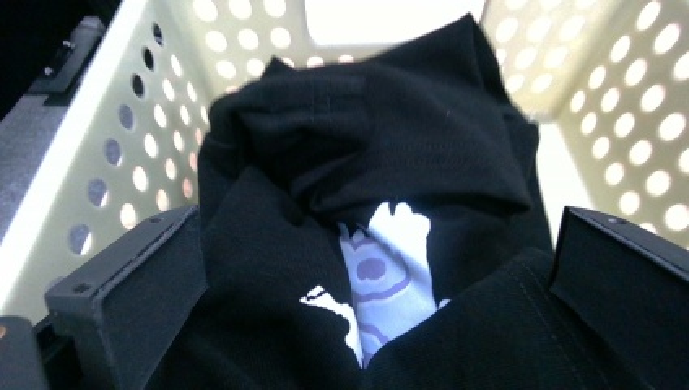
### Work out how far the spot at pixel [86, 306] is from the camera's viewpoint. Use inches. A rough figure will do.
2

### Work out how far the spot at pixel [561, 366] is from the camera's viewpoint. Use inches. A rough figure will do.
3

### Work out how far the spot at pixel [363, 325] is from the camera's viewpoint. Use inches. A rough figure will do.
4

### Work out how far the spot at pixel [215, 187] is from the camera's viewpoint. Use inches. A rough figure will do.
5

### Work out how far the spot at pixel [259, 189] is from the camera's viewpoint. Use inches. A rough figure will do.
5

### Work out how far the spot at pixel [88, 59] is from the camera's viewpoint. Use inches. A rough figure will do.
48

